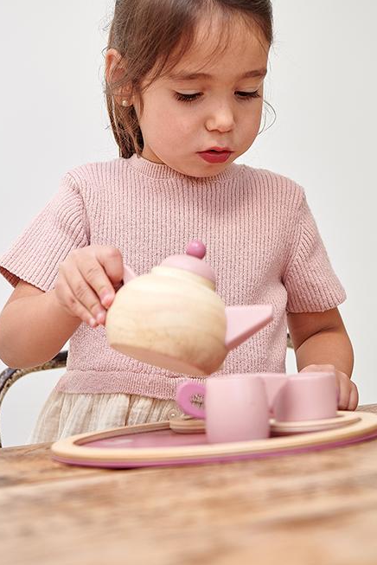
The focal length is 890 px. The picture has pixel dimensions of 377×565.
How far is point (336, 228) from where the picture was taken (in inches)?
105

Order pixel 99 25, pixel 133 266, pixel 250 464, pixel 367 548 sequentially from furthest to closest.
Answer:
pixel 99 25 > pixel 133 266 > pixel 250 464 > pixel 367 548

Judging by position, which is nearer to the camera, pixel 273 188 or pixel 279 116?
pixel 273 188

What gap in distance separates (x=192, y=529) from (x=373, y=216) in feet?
7.93

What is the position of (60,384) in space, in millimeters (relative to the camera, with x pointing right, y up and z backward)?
(-164, -131, -1148)

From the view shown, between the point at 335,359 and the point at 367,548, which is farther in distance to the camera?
the point at 335,359

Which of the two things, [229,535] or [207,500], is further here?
[207,500]

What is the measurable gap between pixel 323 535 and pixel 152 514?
0.09 meters

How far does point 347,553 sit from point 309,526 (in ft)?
0.14

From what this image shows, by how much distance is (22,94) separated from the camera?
2.42 meters

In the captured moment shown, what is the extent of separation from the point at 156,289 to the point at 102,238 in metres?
0.55

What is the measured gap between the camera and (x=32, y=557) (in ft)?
1.15

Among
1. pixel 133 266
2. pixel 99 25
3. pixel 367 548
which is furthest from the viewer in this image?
pixel 99 25

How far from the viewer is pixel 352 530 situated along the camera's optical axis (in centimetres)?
36

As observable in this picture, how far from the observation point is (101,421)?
1.03 metres

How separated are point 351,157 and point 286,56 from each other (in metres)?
0.36

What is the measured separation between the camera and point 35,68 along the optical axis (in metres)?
2.43

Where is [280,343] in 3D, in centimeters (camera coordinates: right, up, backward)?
(12, -8, -116)

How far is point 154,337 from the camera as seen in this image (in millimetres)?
580

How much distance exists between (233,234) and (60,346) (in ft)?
0.92

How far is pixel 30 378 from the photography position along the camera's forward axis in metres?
2.42

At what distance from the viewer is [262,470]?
51 centimetres

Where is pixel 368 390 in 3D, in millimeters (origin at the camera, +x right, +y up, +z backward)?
(543, -325, -2675)
